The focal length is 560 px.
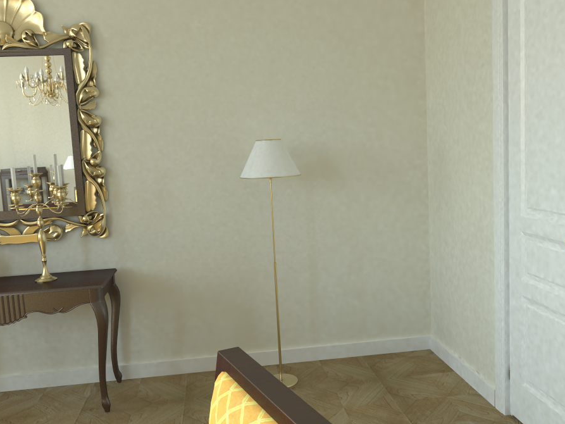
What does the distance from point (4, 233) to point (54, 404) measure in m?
1.12

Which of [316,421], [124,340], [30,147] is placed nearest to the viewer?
[316,421]

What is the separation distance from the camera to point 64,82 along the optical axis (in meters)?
3.51

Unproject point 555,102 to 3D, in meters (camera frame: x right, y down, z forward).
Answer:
(1.20, -0.48, 2.46)

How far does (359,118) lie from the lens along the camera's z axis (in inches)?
151

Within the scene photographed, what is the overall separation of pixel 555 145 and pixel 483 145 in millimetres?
632

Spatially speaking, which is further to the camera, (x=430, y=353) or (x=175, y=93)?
(x=430, y=353)

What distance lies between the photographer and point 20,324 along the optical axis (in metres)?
3.69

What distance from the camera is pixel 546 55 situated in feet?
8.18

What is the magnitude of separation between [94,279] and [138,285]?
1.43ft

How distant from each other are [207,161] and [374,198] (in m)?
1.18

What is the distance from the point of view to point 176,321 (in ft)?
12.5

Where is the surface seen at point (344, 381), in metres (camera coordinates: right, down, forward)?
(0.40, 1.08, 3.58)

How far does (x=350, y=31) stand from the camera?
148 inches

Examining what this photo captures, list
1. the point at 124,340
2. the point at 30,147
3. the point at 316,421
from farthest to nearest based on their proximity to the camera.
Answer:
1. the point at 124,340
2. the point at 30,147
3. the point at 316,421

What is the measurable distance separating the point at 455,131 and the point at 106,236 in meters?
2.32

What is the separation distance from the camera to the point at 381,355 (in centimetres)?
397

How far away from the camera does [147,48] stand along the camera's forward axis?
360cm

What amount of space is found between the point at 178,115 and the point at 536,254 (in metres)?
2.30

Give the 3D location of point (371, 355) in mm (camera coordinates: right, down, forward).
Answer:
(631, 1020, 3992)

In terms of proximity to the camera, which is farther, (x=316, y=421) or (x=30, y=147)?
(x=30, y=147)

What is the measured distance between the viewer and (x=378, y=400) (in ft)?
10.8

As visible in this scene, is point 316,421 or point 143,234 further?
point 143,234
